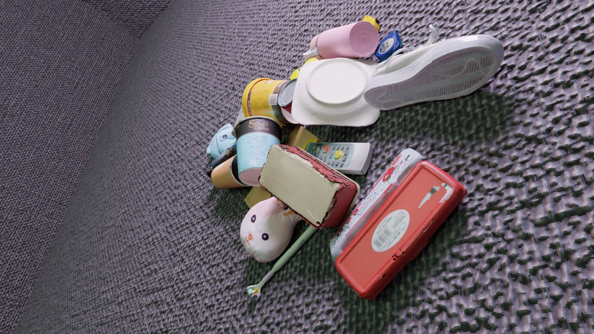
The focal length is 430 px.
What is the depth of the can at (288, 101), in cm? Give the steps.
Edge pixels: (292, 79), (302, 125)
Real size ~ 9.5 cm
Size in the image = sqrt((302 - 292)**2 + (125 - 79)**2) = 47 px
Distance = focal length * real size / size in the image = 430 * 9.5 / 47 = 86.9 cm
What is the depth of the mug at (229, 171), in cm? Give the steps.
Edge pixels: (235, 154), (247, 186)
Real size ~ 7.9 cm
Size in the image = sqrt((247 - 235)**2 + (186 - 154)**2) = 34 px
Distance = focal length * real size / size in the image = 430 * 7.9 / 34 = 99.9 cm
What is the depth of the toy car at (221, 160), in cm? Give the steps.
Edge pixels: (206, 173), (236, 145)
Real size ~ 10.3 cm
Size in the image = sqrt((236 - 206)**2 + (173 - 145)**2) = 41 px
Distance = focal length * real size / size in the image = 430 * 10.3 / 41 = 108.0 cm
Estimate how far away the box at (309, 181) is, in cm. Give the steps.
Edge pixels: (265, 162), (349, 213)
Real size ~ 16.3 cm
Size in the image = sqrt((349 - 265)**2 + (213 - 162)**2) = 98 px
Distance = focal length * real size / size in the image = 430 * 16.3 / 98 = 71.5 cm
